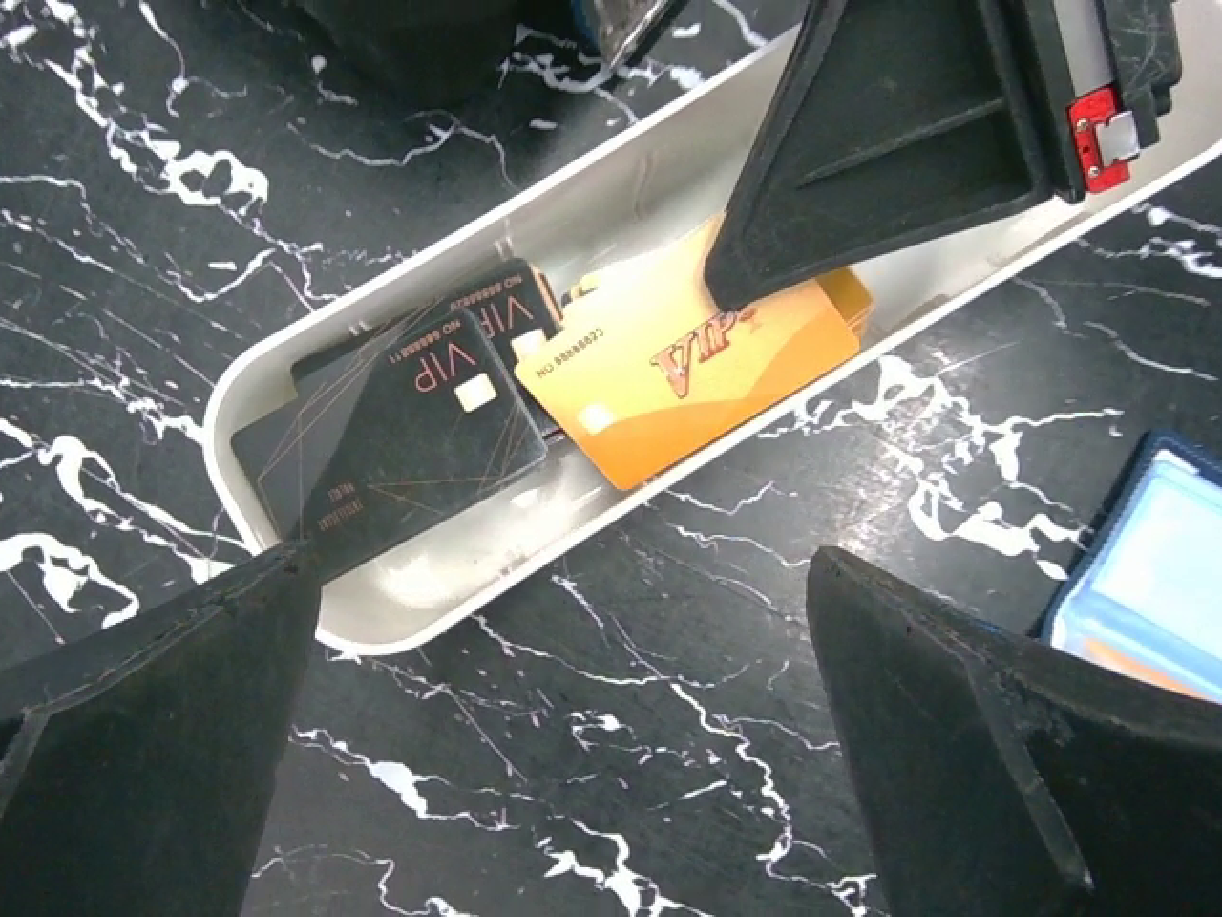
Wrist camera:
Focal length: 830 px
Could you estimate how far the orange-yellow credit card at 661,367 is from the camera?
Answer:
9.6 inches
Does the black card at 403,438 stretch wider than 6.2 inches? Write 1 for yes and 0 for no.
Answer:
0
The black card at 403,438 — depth?
Answer:
10.1 inches
